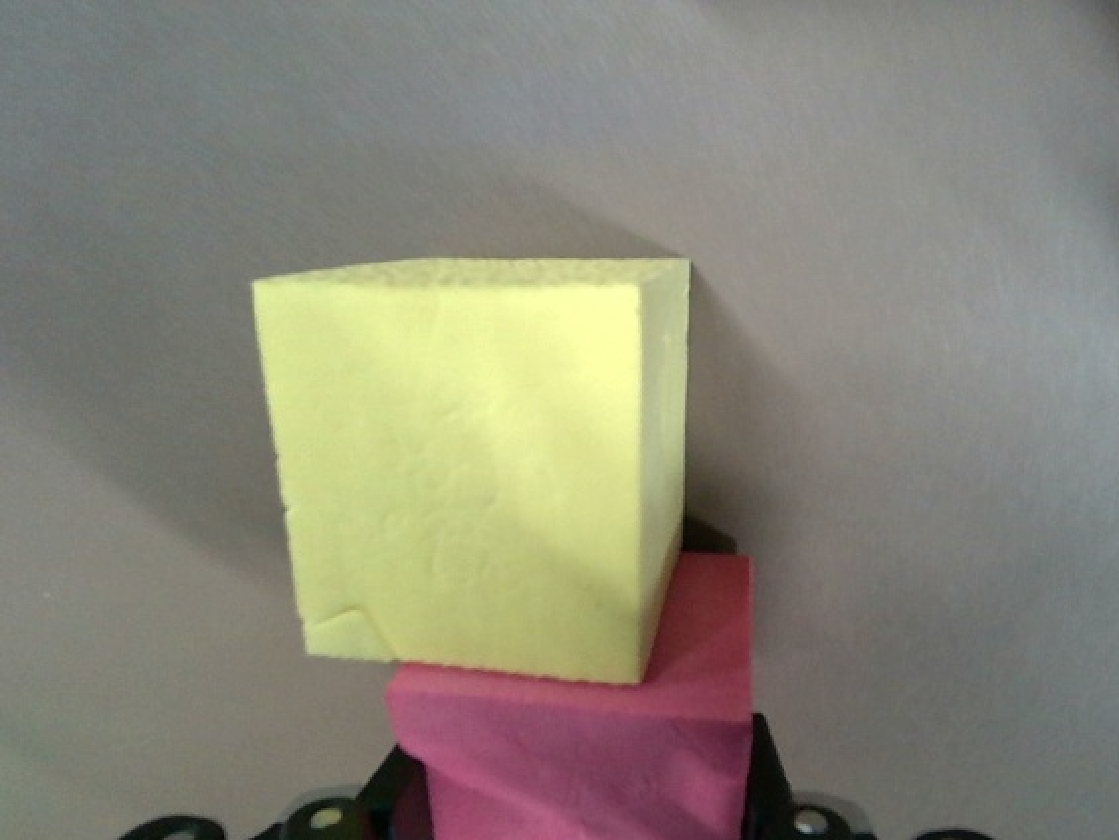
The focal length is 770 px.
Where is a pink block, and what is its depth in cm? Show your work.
Location: (587, 801)
Edge pixels: (410, 752), (747, 752)
Span in the image = 747 − 410 = 337 px
True span ≈ 5.5 cm
Depth = focal length × true span ÷ span in the image = 770 × 5.5 ÷ 337 = 12.6 cm
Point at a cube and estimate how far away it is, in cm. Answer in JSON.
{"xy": [478, 415], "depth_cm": 10.9}
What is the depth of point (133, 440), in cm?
19.7
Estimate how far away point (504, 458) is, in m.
0.11
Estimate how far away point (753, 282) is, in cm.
15.8
